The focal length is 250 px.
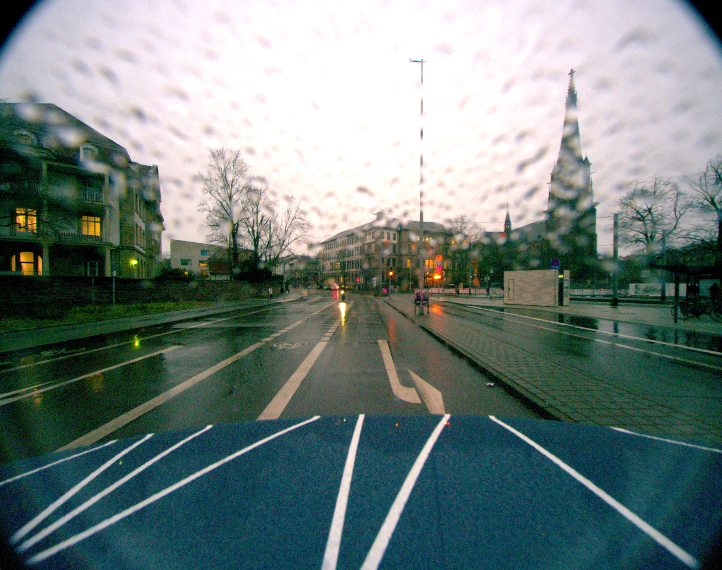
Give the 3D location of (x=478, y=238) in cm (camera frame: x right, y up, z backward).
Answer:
(2839, 1196, -6197)

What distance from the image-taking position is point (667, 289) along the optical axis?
3085 centimetres

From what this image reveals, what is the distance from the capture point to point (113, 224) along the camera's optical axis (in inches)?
1198

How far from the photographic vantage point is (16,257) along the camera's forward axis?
88.2 feet

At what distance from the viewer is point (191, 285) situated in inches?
1018

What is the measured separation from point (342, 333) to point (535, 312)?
56.8 ft

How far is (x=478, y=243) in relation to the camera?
64017 millimetres

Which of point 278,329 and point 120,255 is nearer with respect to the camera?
point 278,329

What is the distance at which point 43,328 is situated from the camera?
9.80 meters

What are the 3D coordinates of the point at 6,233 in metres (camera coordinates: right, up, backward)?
(-36.51, 5.53, -26.00)

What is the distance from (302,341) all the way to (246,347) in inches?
62.6

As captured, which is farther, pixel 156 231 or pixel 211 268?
pixel 211 268

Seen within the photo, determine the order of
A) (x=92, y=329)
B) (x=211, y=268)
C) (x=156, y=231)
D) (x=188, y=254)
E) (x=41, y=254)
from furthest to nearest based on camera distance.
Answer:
(x=188, y=254) > (x=211, y=268) > (x=156, y=231) > (x=41, y=254) > (x=92, y=329)

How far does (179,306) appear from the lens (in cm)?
1845

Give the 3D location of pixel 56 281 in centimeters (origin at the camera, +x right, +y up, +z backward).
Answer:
(-2339, 47, -1936)

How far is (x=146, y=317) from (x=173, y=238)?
77.9m

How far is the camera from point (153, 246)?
43.9 m

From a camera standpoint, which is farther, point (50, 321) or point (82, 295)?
point (82, 295)

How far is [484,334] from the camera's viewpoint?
8.45 metres

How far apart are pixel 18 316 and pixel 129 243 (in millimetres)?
23273

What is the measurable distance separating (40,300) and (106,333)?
17.3 m

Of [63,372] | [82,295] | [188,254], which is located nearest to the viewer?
[63,372]

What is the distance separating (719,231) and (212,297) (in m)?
70.4
